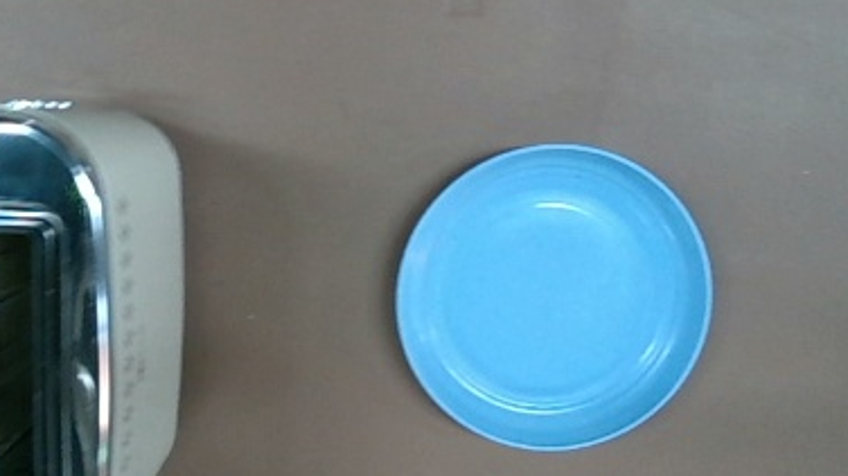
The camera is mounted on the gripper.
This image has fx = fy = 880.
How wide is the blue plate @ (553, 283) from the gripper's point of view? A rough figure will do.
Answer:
8 in
